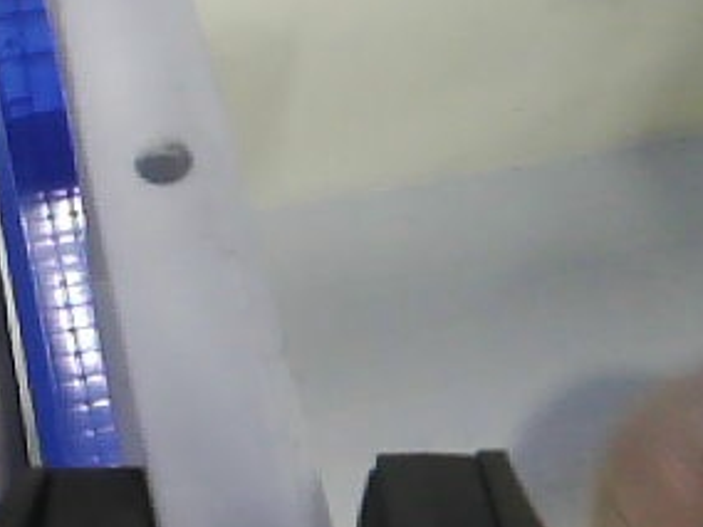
Relative to the camera, is the spot at (293, 317) farther off than the spot at (303, 481)? Return JSON.
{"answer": true}
How long would a straight line from the spot at (454, 488) to the spot at (127, 275) be, in centimeters? Return JSON.
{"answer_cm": 4.4}
For this image, determine the depth of the spot at (231, 446). (in centimeters) Return JSON.
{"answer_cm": 11.9}
camera distance: the spot at (345, 488) less than the spot at (127, 275)? Return JSON.
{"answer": false}
